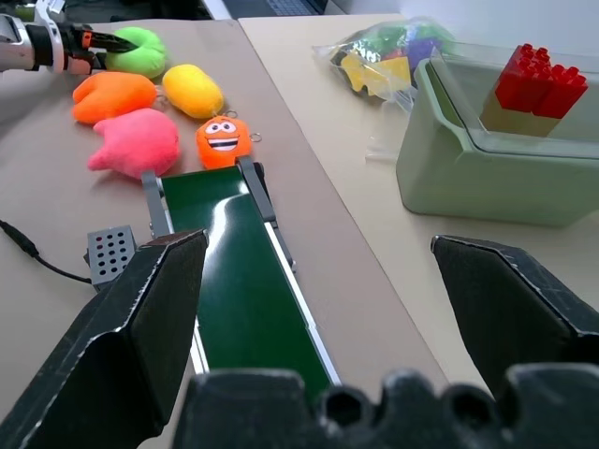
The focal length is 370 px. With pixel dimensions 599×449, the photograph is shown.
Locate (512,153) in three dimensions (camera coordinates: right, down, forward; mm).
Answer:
(202, -64, 337)

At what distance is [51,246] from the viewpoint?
0.366m

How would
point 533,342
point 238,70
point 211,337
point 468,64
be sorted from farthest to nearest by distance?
point 238,70 → point 468,64 → point 211,337 → point 533,342

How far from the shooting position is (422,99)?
0.395 m

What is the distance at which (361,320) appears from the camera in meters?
0.365

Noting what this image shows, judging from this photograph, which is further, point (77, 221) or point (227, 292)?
point (77, 221)

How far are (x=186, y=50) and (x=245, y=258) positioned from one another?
0.451m

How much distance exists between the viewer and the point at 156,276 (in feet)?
0.219

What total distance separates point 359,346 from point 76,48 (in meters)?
0.509

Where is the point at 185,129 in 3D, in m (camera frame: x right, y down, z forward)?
(-0.145, -0.126, 0.494)

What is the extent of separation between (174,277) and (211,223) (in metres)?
0.281

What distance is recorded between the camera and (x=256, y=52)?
643 millimetres

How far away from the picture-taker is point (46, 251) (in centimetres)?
36.2

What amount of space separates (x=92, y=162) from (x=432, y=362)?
40.8cm

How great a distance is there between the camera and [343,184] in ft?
1.565

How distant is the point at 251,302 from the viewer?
0.996ft

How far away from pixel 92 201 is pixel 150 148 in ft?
0.285

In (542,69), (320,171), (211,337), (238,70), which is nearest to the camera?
(211,337)

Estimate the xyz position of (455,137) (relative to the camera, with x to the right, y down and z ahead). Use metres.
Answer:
(0.152, -0.081, 0.346)

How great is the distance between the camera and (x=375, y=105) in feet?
1.925

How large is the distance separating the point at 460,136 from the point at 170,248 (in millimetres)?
331

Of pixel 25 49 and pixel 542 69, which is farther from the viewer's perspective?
pixel 25 49

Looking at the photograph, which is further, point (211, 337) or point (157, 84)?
point (157, 84)
